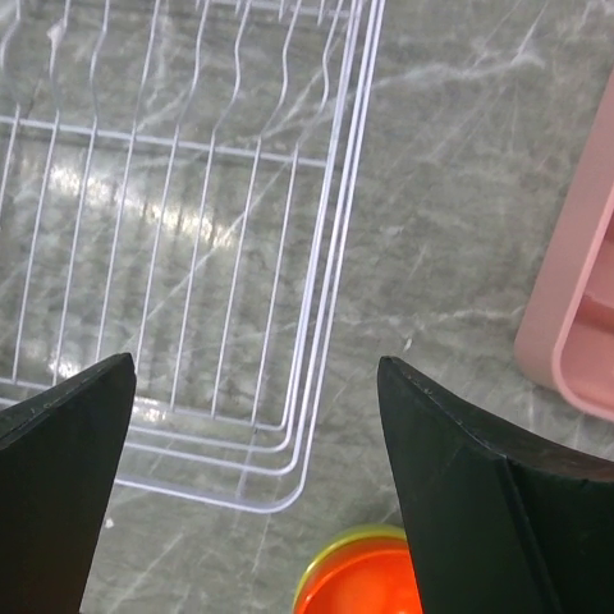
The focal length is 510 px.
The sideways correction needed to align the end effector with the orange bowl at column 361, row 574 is 61 mm to the right.
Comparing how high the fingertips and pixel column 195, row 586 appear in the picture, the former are higher.
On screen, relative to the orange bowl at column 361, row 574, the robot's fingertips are higher.
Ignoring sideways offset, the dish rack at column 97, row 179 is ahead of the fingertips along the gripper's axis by 242 mm.
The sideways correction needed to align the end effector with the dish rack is 131 mm to the left.
